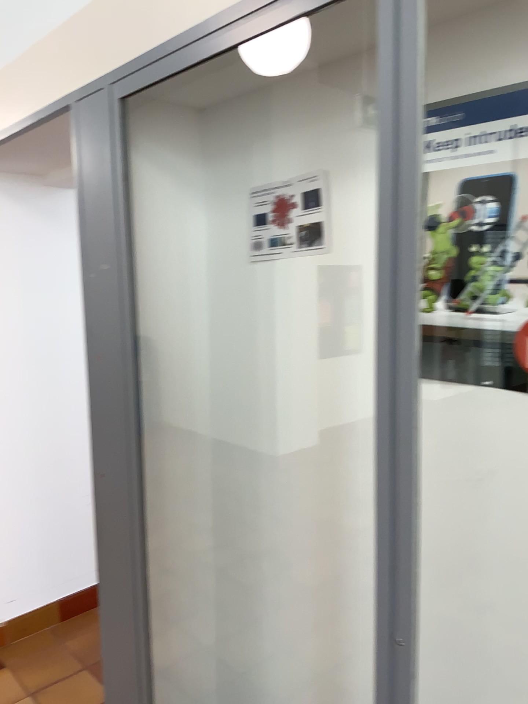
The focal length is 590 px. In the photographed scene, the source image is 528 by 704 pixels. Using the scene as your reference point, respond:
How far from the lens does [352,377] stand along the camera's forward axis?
150cm

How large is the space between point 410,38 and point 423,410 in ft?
2.57

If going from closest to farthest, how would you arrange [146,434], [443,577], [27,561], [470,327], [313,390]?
1. [470,327]
2. [443,577]
3. [313,390]
4. [146,434]
5. [27,561]

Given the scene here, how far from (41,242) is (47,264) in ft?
0.34

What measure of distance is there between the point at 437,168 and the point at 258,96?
2.09 ft

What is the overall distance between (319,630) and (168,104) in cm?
157

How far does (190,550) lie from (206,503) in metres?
0.15

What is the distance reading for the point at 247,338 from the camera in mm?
1796

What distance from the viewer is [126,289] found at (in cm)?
160

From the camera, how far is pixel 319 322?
1.57m

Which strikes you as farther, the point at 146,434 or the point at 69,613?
the point at 69,613

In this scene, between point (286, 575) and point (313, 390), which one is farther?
point (286, 575)

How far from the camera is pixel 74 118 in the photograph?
5.57 feet

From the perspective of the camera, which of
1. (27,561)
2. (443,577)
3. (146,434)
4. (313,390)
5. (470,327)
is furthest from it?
(27,561)

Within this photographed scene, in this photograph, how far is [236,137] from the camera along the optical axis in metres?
1.74

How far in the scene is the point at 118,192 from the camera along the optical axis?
1547 millimetres

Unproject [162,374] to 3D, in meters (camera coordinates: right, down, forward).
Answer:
(-0.30, 0.09, 1.77)

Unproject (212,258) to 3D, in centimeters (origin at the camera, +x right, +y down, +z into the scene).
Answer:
(-16, -27, 186)

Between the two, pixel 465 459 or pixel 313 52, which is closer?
pixel 465 459

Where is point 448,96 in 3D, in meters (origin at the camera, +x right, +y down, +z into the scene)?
(0.39, -0.53, 1.24)

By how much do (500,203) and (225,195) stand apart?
2.88 ft

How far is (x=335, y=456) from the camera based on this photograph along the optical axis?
1.58 m

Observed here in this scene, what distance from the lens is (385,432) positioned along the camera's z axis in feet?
3.08
